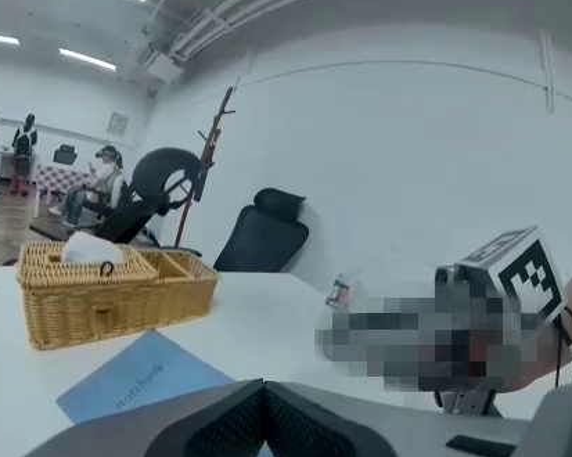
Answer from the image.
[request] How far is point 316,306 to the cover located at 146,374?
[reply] 0.557 m
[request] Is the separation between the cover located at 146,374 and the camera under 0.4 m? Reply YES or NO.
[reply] YES
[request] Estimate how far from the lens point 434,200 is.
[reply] 0.846 m
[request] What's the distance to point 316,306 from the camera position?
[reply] 0.644 m
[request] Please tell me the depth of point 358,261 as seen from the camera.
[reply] 0.989 m
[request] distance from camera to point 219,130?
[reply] 1.347 m
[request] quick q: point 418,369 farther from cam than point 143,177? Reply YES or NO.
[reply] NO
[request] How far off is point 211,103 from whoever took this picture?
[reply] 2.348 m
